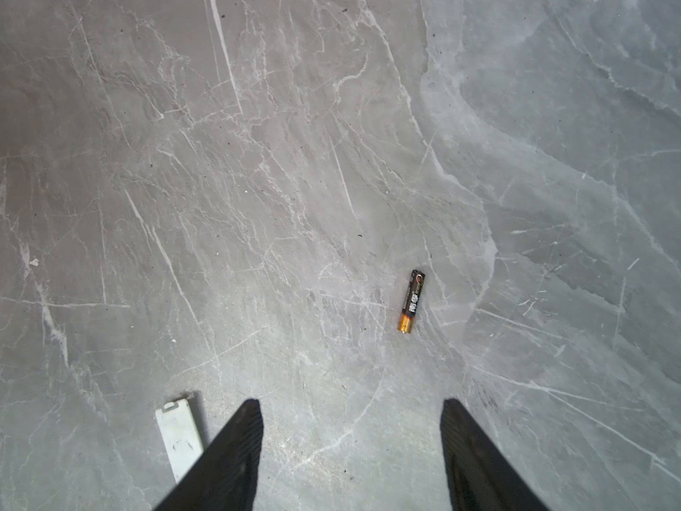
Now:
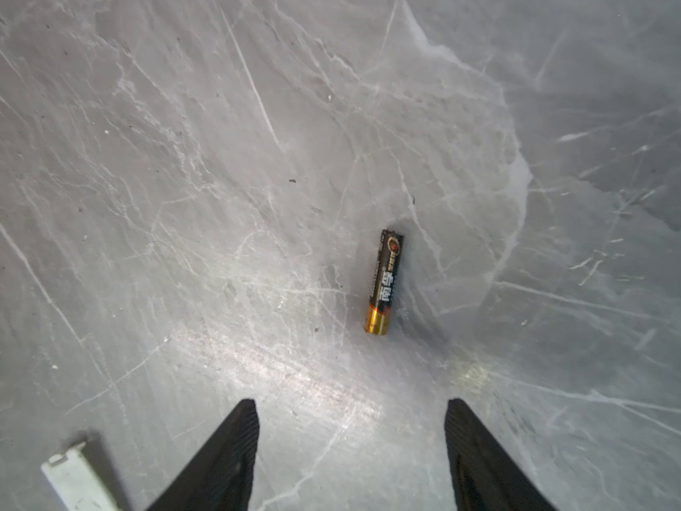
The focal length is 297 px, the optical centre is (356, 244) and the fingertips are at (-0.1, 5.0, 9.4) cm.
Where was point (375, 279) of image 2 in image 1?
[407, 298]
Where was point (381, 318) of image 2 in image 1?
[409, 322]
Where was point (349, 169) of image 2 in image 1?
[394, 233]
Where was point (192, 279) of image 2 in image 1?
[287, 288]
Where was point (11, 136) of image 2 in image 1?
[180, 185]
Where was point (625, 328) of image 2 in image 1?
[548, 343]
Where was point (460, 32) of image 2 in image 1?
[461, 169]
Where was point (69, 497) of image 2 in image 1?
[170, 438]
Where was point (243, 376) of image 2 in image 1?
[312, 356]
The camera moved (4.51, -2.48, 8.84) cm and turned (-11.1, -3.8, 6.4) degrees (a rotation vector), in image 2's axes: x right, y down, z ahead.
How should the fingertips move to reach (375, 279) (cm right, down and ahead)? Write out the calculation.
Match in image 1: (407, 298)
Lens distortion: small
With the camera's turn undone = (407, 298) rotated by (11.1, 3.8, -6.4) degrees = (429, 233)
Parallax in x = 429 - 375 = 54 px
Pixels from centre = 429 - 356 = 73 px
Depth = (focal length * move right - pixels from centre * move ahead) / parallax = (297 * 4.51 - 73 * 8.84) / 54 = (1339.47 - 645.32) / 54 = 694.15 / 54 = 12.9 cm
Right of the camera = (x - centre x) * depth / focal length = (375 - 356) * 12.9 / 297 = 0.8 cm
Down from the camera = (y - centre y) * depth / focal length = (279 - 244) * 12.9 / 297 = 1.5 cm
From the fingertips = (right, down, depth) - fingertips = (0.8, 1.5, 12.9) - (-0.1, 5.0, 9.4) = (0.9, -3.5, 3.5) cm
Would closing now pinch that exact spot? no
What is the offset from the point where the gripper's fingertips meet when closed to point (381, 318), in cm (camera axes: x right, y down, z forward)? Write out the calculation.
Match in image 1: (409, 322)
Lens distortion: small
With the camera's turn undone = (409, 322) rotated by (11.1, 3.8, -6.4) degrees = (433, 256)
Parallax in y = 256 - 318 = -62 px
Pixels from centre = 256 - 244 = 12 px
Depth = (focal length * move down - pixels from centre * move ahead) / parallax = (297 * (-2.48) - 12 * 8.84) / (-62) = (-736.56 - 106.08) / (-62) = -842.64 / (-62) = 13.6 cm
Right of the camera ≈ 1.2 cm
Down from the camera ≈ 3.2 cm
From the fingertips = (right, down, depth) - fingertips = (1.2, 3.2, 13.6) - (-0.1, 5.0, 9.4) = (1.3, -1.8, 4.2) cm
Would closing now pinch that exact spot? no
